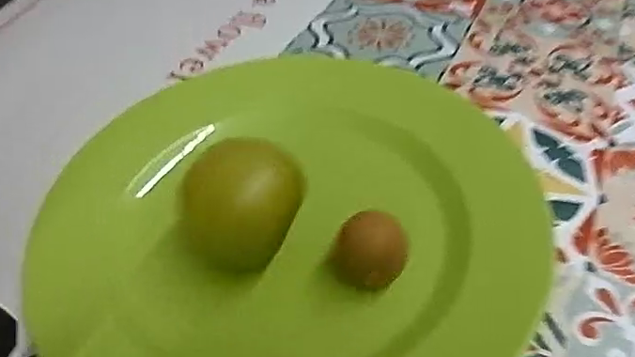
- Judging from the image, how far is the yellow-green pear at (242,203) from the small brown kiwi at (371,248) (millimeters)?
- Approx. 50 millimeters
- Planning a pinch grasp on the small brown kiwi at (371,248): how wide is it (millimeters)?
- Approx. 28 millimeters
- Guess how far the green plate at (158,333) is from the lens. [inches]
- Approx. 8.4 inches
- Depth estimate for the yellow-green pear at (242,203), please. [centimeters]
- Approx. 21.1 centimeters
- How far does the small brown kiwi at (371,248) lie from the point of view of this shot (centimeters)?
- Approx. 21.0 centimeters
